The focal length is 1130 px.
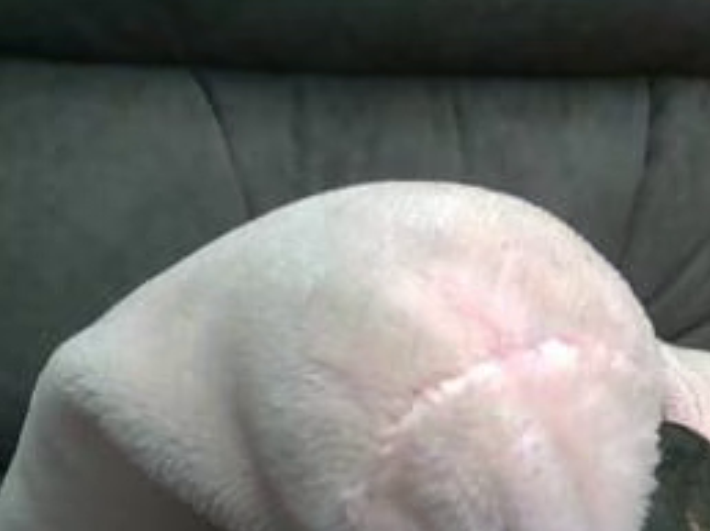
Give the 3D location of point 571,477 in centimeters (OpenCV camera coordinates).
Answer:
(1.2, 1.1, 6.0)

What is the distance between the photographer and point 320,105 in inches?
25.64

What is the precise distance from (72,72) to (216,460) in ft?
1.824

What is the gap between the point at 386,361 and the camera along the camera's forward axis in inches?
2.45

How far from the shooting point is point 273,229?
0.260 ft

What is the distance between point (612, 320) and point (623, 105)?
2.314 ft

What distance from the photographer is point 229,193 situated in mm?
623

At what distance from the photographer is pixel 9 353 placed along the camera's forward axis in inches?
22.61

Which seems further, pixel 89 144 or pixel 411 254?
pixel 89 144

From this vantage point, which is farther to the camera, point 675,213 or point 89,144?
point 675,213

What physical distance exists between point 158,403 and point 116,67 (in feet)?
1.819

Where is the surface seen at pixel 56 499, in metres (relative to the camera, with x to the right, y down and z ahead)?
(-0.026, 0.020, 0.095)

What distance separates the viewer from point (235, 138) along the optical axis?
0.628 metres

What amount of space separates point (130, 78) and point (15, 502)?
527mm

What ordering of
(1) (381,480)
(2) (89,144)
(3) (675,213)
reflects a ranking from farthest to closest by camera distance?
(3) (675,213) → (2) (89,144) → (1) (381,480)

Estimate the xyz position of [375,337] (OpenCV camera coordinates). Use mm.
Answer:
(1, 4, 64)

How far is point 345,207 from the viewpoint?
0.076 metres

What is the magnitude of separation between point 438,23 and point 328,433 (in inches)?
24.15

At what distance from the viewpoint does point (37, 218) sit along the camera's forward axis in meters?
0.578

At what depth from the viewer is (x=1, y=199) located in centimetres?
57.2

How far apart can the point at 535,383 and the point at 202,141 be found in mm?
569

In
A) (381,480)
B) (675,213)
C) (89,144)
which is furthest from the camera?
(675,213)
